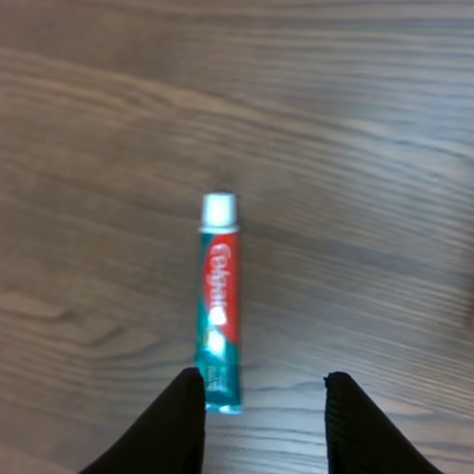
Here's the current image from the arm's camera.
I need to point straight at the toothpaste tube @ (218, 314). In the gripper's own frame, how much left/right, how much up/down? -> Shift 3.0 centimetres to the left and 8.8 centimetres down.
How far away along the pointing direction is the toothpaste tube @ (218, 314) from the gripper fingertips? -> 14.6 centimetres along the approach axis.
